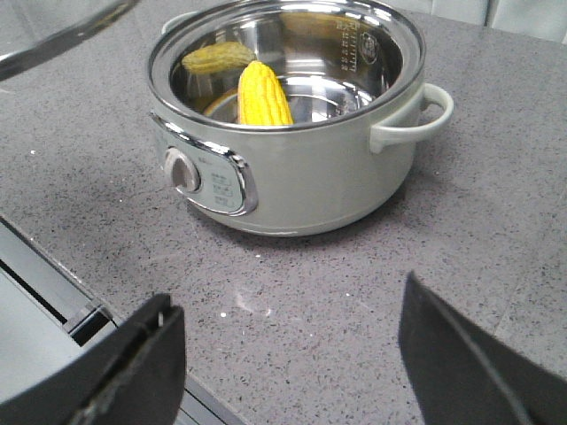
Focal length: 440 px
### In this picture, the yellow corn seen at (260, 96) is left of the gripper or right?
left

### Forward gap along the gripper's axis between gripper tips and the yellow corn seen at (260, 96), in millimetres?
about 318 mm

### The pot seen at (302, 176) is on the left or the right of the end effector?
right

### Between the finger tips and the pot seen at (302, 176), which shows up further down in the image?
the finger tips

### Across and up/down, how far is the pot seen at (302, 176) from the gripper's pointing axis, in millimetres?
12 mm right, 26 mm down

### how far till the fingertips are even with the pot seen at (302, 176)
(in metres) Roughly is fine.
about 0.22 m

